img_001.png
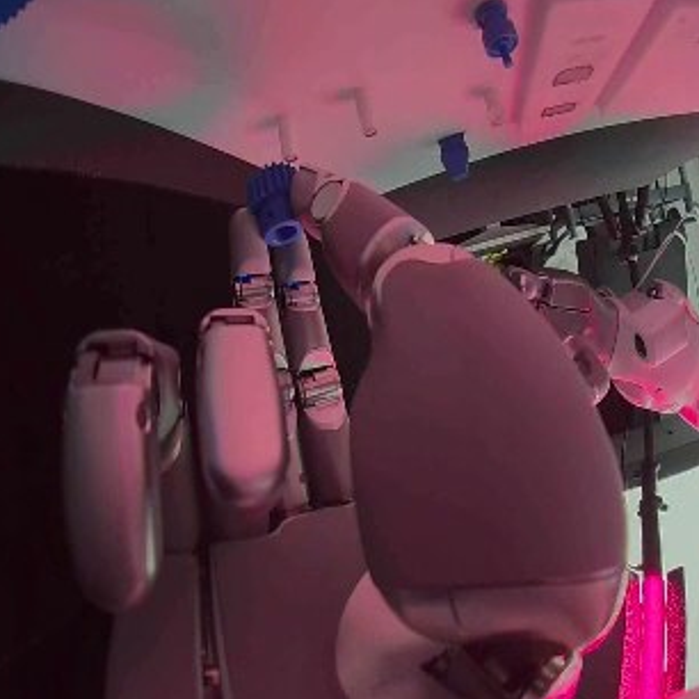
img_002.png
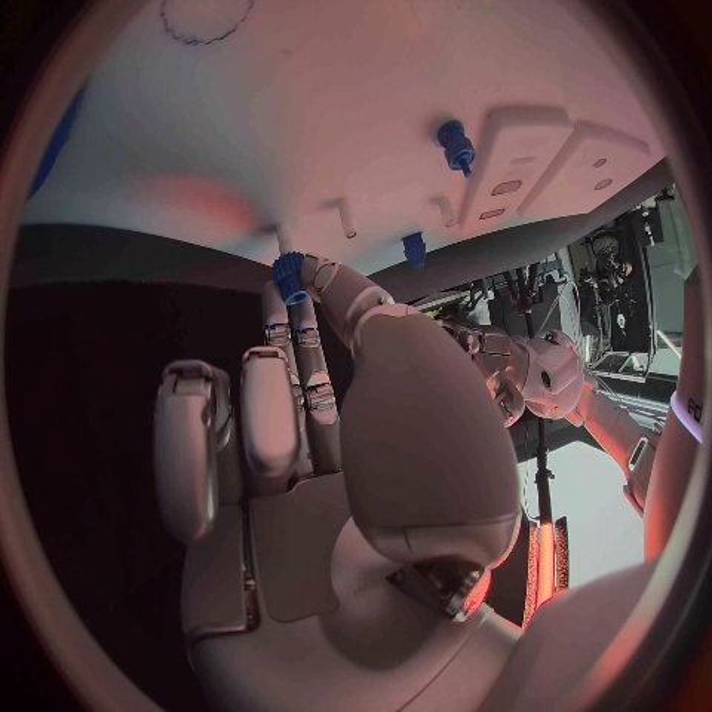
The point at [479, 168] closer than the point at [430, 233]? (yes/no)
yes
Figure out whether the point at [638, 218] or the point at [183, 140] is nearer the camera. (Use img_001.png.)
the point at [183, 140]
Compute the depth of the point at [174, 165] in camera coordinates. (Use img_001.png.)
0.148 m
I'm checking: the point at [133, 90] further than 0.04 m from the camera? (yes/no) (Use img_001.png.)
yes
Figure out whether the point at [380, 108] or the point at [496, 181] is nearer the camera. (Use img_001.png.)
the point at [380, 108]
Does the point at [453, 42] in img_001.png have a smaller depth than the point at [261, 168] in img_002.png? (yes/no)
no
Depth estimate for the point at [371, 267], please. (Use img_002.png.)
0.232 m
